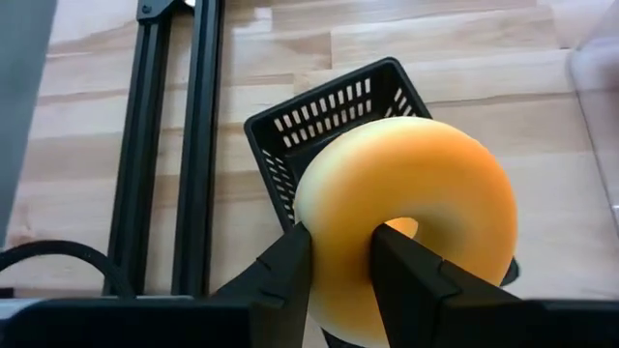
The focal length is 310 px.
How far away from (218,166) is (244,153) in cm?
2.4

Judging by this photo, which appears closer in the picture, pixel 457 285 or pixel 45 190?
pixel 457 285

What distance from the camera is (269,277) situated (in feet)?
0.212

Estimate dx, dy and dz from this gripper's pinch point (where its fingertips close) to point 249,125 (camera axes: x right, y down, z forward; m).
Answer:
(-0.051, -0.052, 0.093)

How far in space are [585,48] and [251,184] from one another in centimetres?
28.3

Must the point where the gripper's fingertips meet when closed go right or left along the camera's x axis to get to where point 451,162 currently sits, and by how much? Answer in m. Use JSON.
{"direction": "right", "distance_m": 0.031}

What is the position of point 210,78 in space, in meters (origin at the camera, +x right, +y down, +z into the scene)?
(-0.085, -0.082, 0.262)

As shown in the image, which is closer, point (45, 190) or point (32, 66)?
point (45, 190)

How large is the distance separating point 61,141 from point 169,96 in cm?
10.2

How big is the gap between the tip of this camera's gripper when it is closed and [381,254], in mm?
24

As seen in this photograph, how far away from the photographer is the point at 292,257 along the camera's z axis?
0.075 meters

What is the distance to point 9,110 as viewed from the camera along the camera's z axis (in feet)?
0.977

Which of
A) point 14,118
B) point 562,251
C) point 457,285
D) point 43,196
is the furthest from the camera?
point 14,118

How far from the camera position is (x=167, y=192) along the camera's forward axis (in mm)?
258

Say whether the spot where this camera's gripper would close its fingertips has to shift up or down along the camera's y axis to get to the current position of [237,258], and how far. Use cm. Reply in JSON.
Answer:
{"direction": "down", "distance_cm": 4.3}

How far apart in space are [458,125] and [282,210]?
15.3 cm

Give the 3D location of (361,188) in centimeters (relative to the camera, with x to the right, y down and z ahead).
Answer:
(1.4, 0.3, 8.9)

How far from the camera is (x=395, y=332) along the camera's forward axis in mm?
79

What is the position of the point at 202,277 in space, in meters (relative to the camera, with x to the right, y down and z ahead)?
(-0.079, 0.073, 0.225)

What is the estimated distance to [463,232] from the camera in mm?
100

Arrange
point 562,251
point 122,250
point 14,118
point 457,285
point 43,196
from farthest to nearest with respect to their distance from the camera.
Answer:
point 14,118 > point 43,196 > point 122,250 > point 562,251 > point 457,285

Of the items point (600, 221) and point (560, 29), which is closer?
point (600, 221)

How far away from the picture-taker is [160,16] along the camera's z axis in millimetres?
277

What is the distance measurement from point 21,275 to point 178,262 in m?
0.148

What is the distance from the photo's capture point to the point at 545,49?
246 mm

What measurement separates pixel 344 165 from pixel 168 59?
0.268 meters

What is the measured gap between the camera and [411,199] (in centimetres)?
9.3
